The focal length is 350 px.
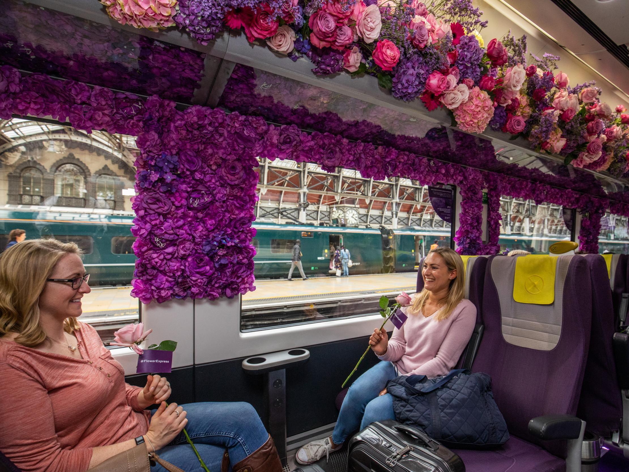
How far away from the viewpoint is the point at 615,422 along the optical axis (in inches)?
67.1

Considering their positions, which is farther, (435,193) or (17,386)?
(435,193)

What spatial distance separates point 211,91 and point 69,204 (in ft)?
3.92

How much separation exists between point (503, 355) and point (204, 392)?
197 centimetres

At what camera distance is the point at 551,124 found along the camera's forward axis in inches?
116

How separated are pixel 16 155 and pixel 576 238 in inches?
292

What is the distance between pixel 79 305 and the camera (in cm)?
145

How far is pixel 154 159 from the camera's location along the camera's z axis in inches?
85.7

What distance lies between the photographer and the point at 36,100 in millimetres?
1886

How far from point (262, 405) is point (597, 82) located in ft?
16.8

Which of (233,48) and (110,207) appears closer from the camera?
(233,48)

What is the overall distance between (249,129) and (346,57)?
884 millimetres

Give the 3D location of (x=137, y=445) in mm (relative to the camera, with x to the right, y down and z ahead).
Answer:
(-700, 826, 1366)

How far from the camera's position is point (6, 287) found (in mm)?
1294

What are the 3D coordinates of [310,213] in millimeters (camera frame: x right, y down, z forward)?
(-39, -241, 3699)

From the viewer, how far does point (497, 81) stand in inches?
102

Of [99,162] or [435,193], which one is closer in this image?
[99,162]

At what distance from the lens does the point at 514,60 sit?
8.63 feet

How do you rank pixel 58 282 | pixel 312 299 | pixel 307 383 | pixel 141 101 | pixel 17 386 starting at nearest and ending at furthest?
pixel 17 386
pixel 58 282
pixel 141 101
pixel 307 383
pixel 312 299

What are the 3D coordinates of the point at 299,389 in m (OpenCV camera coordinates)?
(-0.12, 1.22, 2.75)

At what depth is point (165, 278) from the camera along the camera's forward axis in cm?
221

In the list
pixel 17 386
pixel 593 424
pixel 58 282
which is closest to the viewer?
pixel 17 386

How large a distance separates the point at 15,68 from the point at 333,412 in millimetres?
3136
